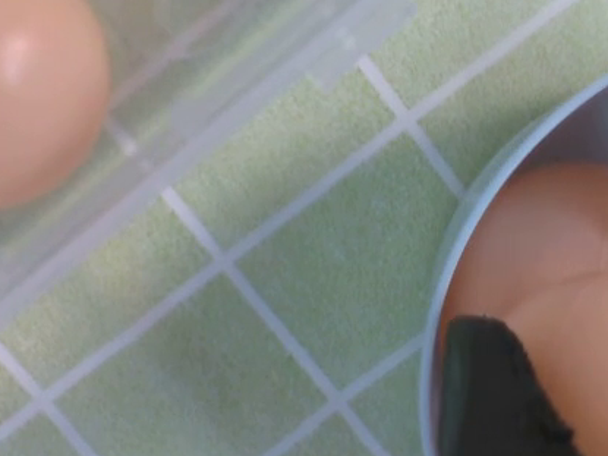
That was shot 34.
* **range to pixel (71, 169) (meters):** 0.153
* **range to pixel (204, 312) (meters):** 0.193
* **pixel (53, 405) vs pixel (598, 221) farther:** pixel (53, 405)
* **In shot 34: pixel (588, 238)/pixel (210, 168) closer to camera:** pixel (588, 238)
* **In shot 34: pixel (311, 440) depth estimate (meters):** 0.199
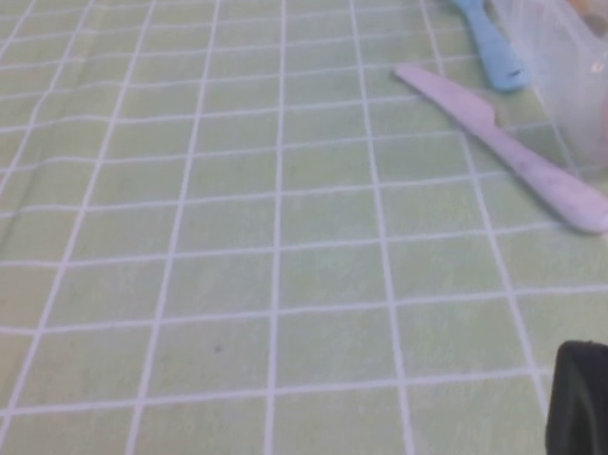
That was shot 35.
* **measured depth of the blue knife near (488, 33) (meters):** 0.455
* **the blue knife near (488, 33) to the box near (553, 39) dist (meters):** 0.093
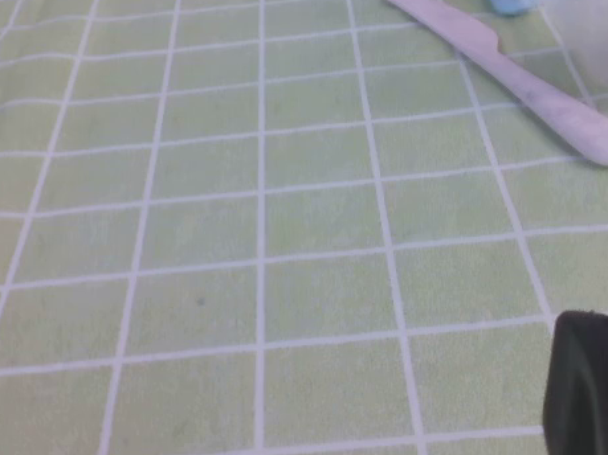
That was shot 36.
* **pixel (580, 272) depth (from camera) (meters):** 0.282
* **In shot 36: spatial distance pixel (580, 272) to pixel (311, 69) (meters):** 0.173
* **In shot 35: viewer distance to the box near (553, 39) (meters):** 0.366
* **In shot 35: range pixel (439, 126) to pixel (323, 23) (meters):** 0.152
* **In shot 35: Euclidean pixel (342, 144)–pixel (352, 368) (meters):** 0.151
